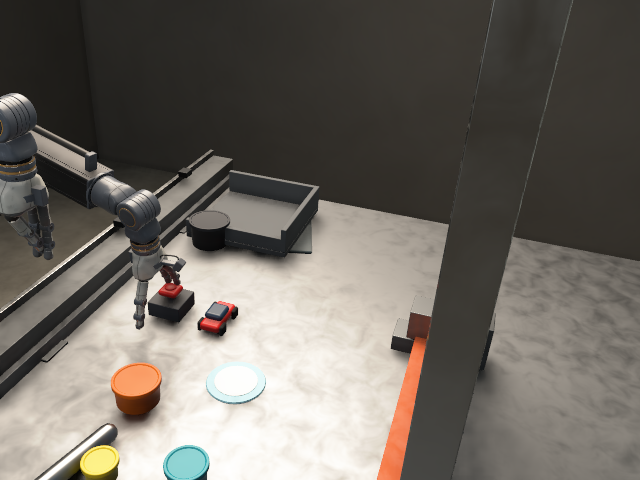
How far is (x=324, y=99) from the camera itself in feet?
11.17

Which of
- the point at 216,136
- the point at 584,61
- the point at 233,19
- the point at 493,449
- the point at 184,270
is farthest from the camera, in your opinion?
the point at 216,136

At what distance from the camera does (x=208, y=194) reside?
194.6 cm

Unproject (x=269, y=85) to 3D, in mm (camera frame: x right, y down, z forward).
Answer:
(-286, -875, 3462)

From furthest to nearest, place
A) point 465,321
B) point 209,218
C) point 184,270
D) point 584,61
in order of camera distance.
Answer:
point 584,61
point 209,218
point 184,270
point 465,321

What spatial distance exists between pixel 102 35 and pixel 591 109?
9.052 feet

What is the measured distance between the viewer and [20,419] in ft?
3.75

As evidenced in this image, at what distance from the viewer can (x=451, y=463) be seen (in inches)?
23.82

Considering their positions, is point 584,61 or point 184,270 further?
point 584,61

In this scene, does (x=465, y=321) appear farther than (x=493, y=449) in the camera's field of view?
No

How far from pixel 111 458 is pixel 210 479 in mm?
170

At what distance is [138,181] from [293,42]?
51.15 inches

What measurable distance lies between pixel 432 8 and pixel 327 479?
2559mm

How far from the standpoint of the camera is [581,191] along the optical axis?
10.572 ft

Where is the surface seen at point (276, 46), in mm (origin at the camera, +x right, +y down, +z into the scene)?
(-238, -1059, 3345)

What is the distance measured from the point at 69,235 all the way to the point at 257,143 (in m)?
1.18

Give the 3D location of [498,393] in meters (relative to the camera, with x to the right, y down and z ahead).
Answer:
(0.376, 0.323, 1.287)

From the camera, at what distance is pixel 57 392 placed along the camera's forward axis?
1.21 meters

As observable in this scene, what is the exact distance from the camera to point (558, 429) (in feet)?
3.97

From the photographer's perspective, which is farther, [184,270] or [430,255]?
[430,255]

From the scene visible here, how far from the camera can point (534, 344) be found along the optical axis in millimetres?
1439

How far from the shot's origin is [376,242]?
71.36 inches

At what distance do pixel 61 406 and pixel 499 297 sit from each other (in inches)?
42.14
